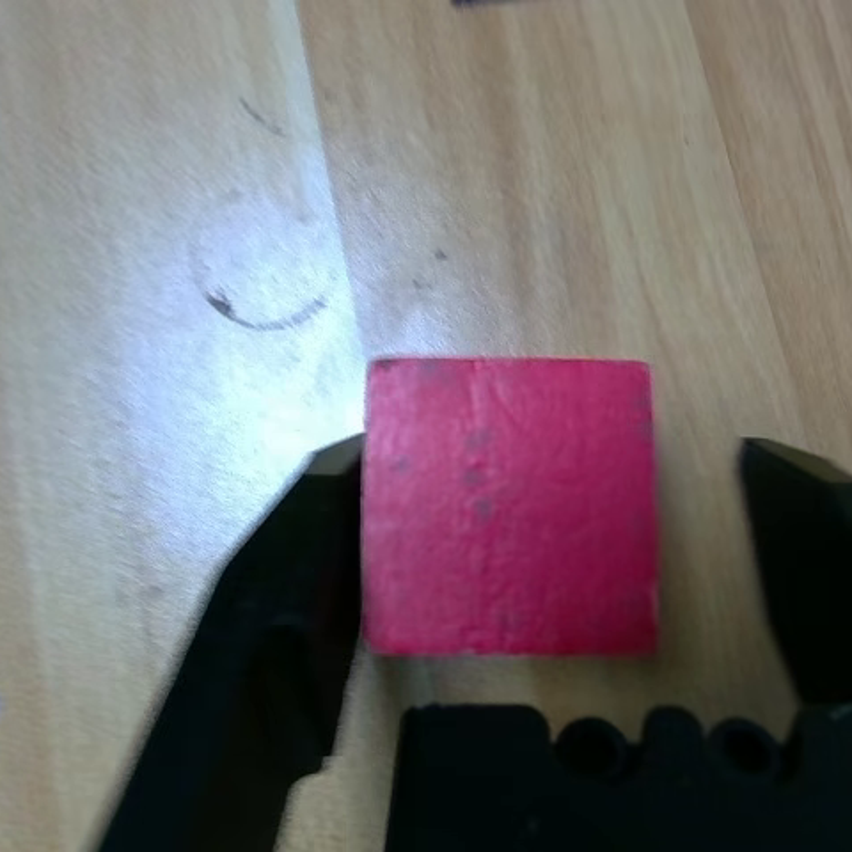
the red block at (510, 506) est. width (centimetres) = 4.0
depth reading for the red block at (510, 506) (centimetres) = 9.6
